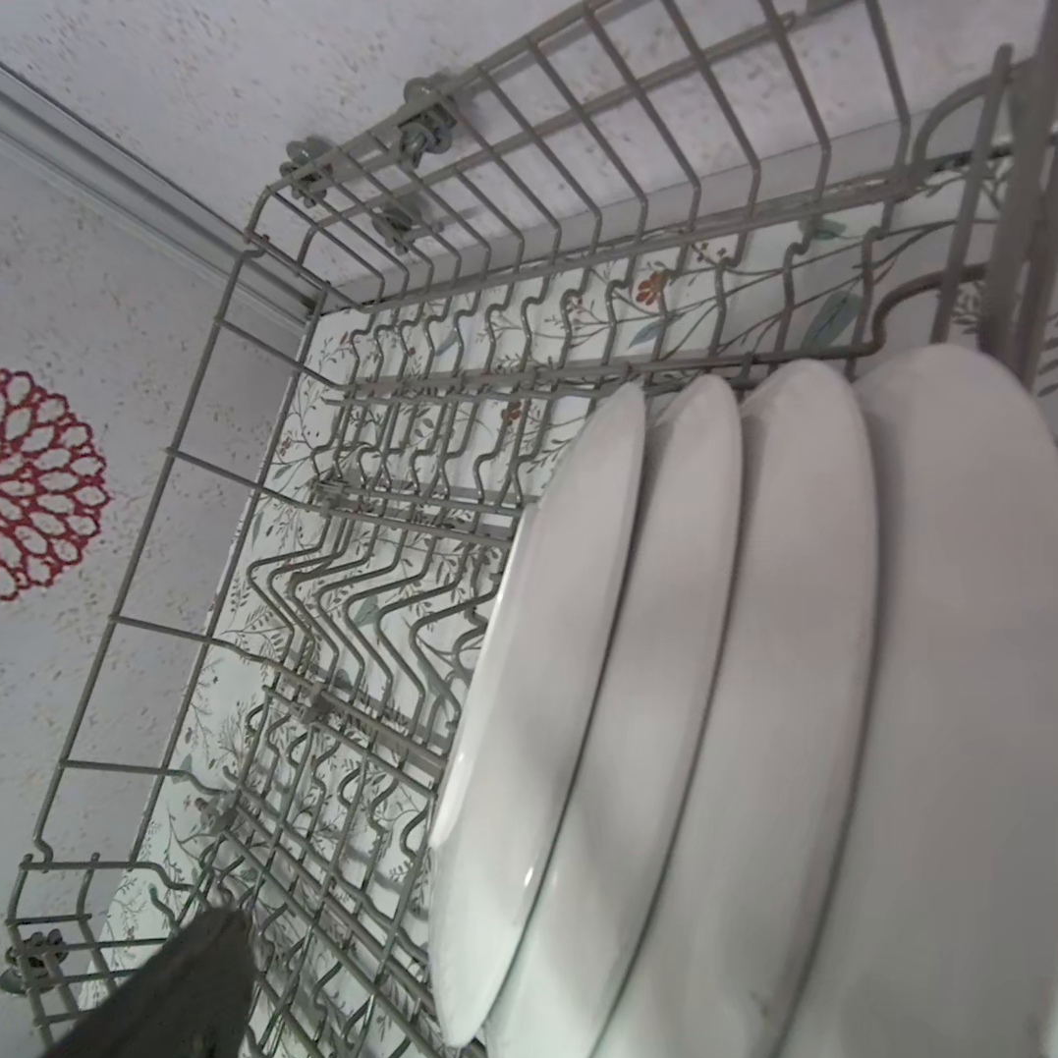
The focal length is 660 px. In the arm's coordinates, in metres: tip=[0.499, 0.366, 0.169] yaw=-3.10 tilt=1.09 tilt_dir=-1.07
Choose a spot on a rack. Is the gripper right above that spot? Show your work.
Rack: at (671, 198)
Spot straight below the gripper: (855, 928)
Error right in the image ≈ -0.017 m
Error up in the image ≈ 0.290 m
Image right, in the arm's axes = (cos(yaw), sin(yaw)) = (cos(-3.10), sin(-3.10)) = (-0.999, -0.042)
Image up, in the arm's axes = (-sin(yaw), cos(yaw)) = (0.042, -0.999)
Move = error right * image right + error up * image up = -0.017 * (-0.999, -0.042) + 0.290 * (0.042, -0.999) = (0.029, -0.289) m
Target = tip + move = (0.499, 0.366) + (0.029, -0.289) = (0.528, 0.077) m
Length of the move = sqrt(0.029^2 + (-0.289)^2) = 0.290 m
Lined up (within 0.02 m)? 0.290 >= 0.02, so no
